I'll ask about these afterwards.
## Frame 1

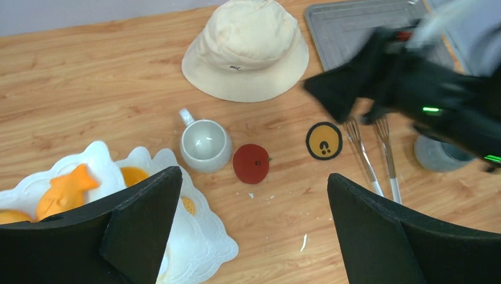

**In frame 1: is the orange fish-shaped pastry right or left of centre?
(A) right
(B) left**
B

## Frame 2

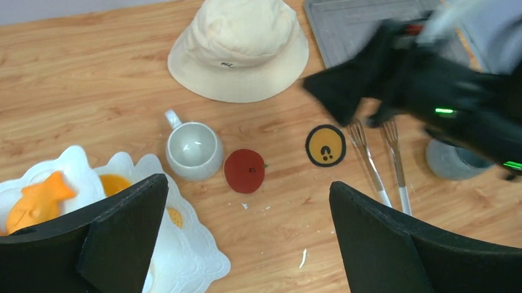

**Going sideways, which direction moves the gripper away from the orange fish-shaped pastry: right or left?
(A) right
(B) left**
A

